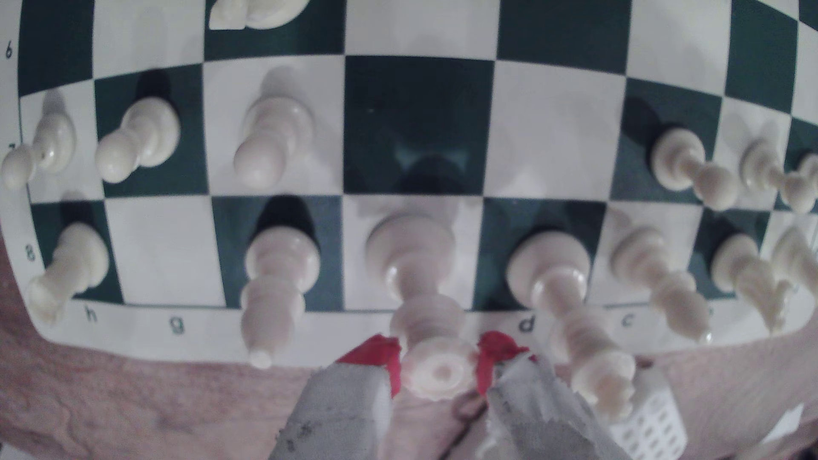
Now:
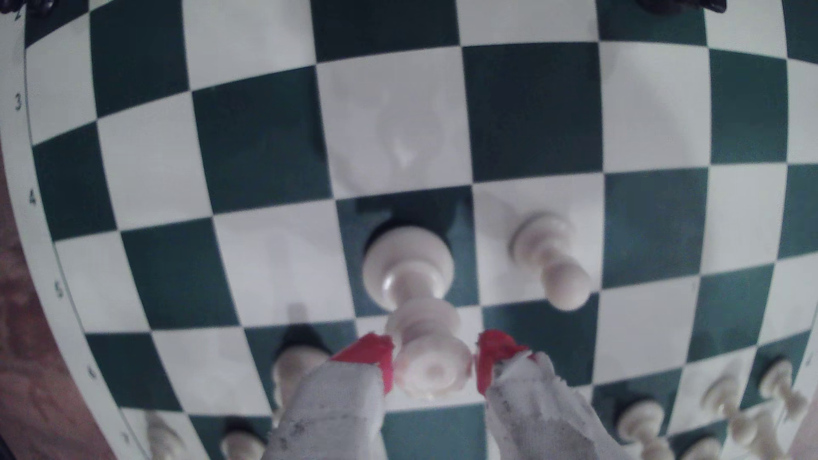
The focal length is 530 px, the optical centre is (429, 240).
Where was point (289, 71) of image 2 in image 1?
out of view
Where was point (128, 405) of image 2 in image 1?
[31, 86]
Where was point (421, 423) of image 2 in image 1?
[403, 81]
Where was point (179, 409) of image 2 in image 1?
[87, 73]
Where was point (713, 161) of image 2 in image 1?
out of view
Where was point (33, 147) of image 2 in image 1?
out of view
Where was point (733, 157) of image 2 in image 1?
out of view
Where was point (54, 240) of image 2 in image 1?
out of view
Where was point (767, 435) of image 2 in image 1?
[807, 252]
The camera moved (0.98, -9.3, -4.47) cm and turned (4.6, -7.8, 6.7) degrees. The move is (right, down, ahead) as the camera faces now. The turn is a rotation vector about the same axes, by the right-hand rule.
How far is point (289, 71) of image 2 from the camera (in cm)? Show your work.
Same point in image 1: out of view, so can't triangulate
Depth by eye ≈ 12.7 cm
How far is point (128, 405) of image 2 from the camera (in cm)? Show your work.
Same point in image 1: (31, 86)
Lens distortion: too large to triangulate
Depth by eye ≈ 17.2 cm
